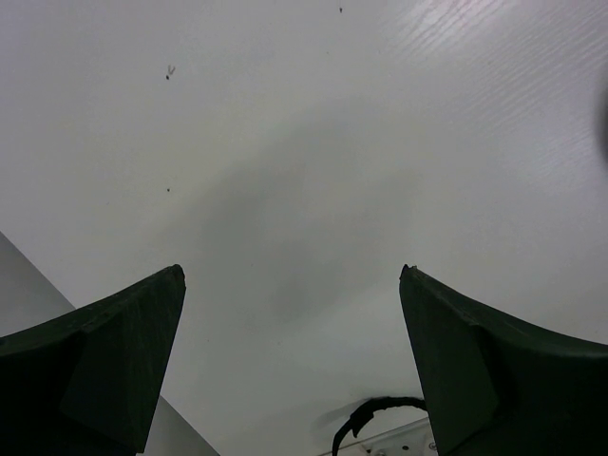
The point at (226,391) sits 39.8 centimeters from the camera.
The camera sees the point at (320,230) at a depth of 30.8 centimeters.
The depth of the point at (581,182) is 25.7 centimeters.
